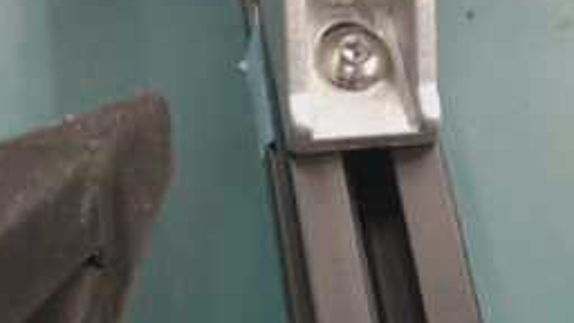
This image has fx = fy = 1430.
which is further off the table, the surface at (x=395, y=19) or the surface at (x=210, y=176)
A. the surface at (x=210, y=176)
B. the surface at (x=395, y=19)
B.
